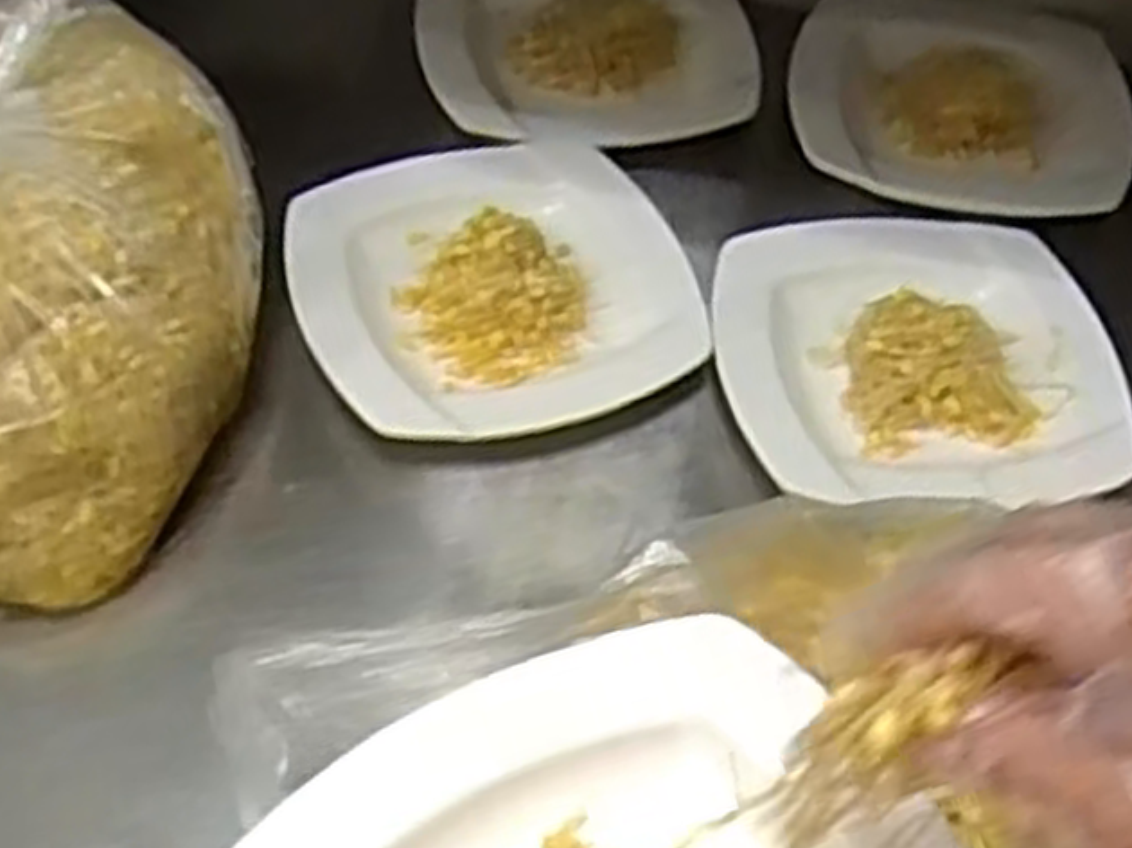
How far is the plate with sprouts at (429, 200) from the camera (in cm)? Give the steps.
Edges: (289, 301), (705, 301)
Real size ≈ 22.0 cm
Size in the image = 705 - 289 = 416 px
Focal length ≈ 1410 px
Distance = focal length * real size / size in the image = 1410 * 22.0 / 416 = 74.6 cm
